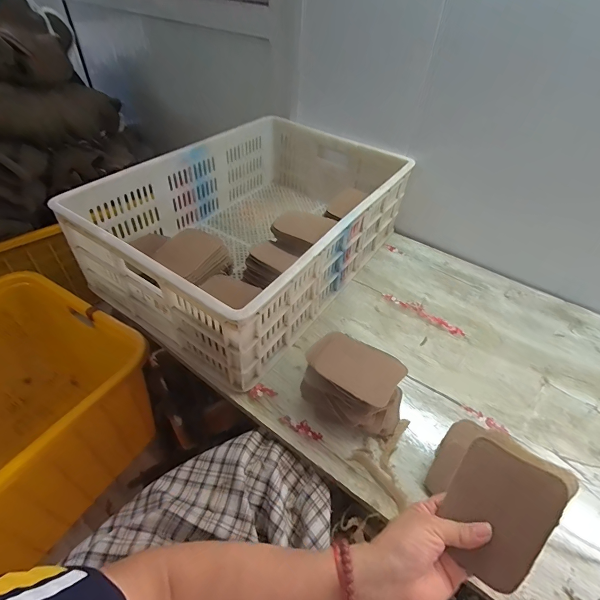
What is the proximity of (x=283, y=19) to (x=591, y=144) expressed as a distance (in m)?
0.71

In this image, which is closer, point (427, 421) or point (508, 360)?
point (427, 421)

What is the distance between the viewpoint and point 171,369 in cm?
103.9

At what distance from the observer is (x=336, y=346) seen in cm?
52.4

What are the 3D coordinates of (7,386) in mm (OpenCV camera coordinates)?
(-910, 268, 1108)

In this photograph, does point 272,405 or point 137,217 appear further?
point 137,217

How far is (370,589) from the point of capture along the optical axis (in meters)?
0.30

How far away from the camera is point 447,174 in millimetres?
840

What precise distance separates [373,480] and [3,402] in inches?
46.85

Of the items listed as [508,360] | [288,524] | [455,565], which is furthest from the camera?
[508,360]

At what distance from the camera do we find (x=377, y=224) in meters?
0.81

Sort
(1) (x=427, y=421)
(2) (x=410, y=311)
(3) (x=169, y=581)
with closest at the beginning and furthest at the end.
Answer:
(3) (x=169, y=581) → (1) (x=427, y=421) → (2) (x=410, y=311)

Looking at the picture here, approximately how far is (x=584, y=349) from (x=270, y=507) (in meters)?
0.64

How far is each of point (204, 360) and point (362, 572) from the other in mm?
383

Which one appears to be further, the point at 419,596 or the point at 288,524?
the point at 288,524

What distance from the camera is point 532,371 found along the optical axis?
2.072 ft

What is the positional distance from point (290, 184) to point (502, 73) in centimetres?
56.7

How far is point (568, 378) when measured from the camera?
62.4 cm

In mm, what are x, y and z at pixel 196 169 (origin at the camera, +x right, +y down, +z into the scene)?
(-241, -304, 828)

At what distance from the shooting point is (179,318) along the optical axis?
55.4 cm

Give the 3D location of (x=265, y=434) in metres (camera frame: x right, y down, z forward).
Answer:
(-0.052, 0.204, 0.542)

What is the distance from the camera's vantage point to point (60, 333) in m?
1.15

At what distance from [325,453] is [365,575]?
19.9 centimetres
